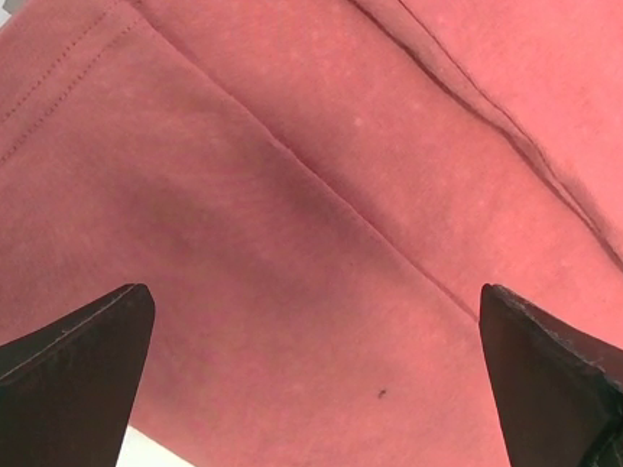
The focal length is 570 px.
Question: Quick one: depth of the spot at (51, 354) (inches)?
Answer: About 3.9 inches from the camera.

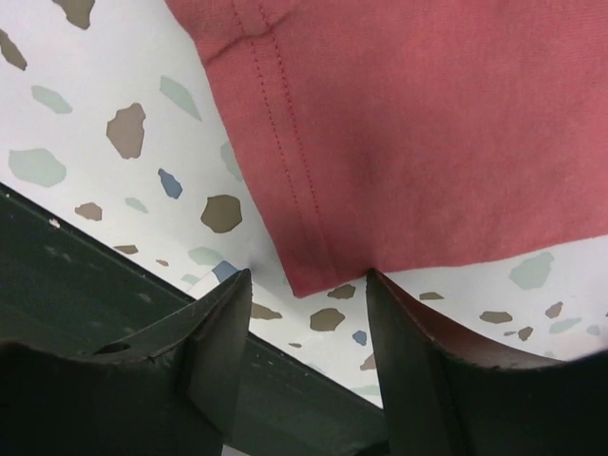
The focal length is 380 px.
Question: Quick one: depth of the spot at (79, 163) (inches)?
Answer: About 5.0 inches from the camera.

